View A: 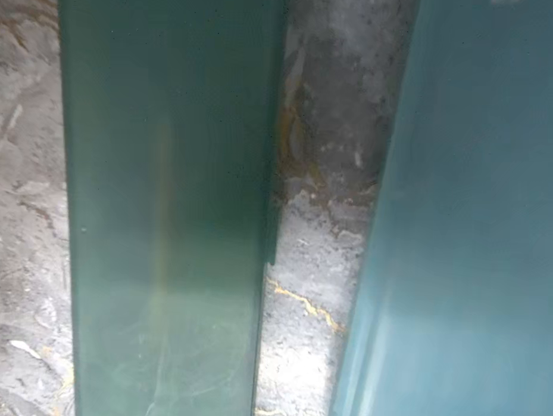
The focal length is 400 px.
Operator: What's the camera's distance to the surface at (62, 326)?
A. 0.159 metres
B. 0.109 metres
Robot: A
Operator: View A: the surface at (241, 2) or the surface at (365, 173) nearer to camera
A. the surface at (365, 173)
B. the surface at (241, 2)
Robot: B
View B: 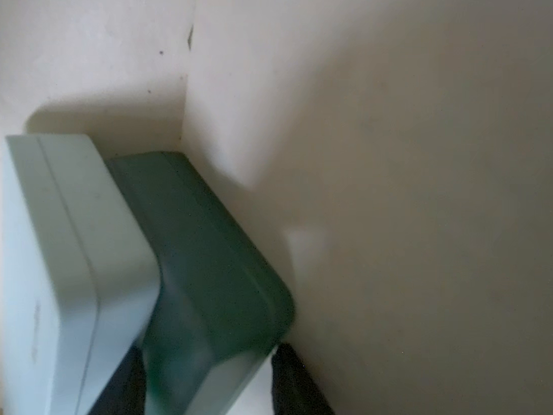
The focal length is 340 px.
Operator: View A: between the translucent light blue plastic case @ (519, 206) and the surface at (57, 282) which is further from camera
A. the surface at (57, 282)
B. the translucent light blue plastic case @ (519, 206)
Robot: A
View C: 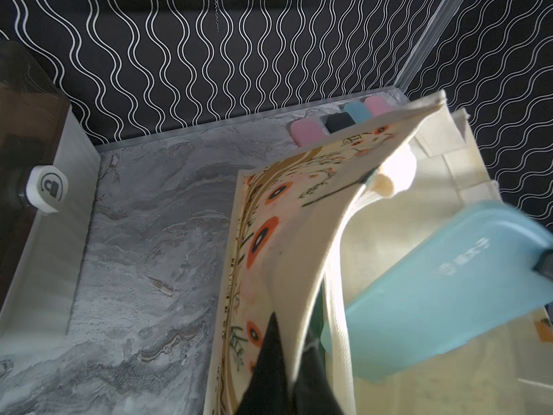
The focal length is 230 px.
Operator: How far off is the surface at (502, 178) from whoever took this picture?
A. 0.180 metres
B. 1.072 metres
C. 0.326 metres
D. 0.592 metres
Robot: D
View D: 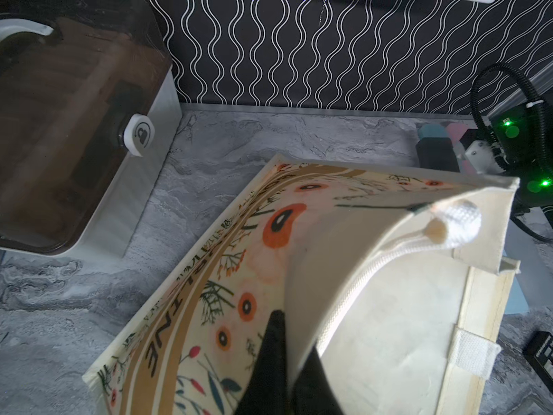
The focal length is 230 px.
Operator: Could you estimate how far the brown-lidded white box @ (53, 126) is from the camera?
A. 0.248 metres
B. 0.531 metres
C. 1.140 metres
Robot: A
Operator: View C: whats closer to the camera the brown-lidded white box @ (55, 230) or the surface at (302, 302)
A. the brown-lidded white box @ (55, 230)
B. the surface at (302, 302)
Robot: B
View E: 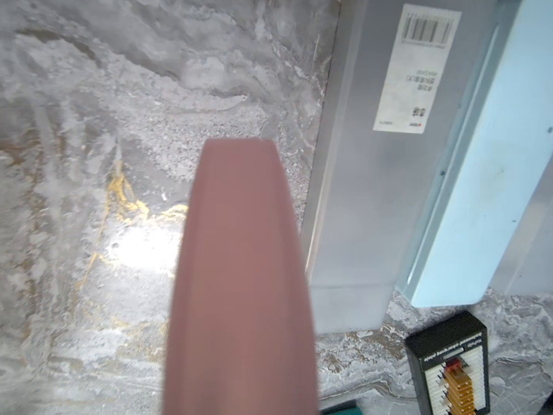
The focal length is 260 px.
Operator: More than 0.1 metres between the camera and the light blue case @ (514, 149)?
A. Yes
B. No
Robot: A
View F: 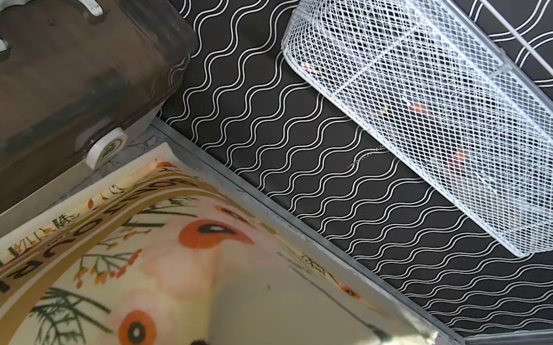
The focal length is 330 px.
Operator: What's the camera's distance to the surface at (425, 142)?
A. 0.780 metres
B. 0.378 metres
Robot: B
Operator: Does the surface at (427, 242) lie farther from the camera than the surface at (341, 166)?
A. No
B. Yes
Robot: B
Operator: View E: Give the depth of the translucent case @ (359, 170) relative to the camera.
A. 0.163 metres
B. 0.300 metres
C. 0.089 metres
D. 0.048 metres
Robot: A
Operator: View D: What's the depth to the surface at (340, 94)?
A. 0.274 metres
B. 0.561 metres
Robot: B
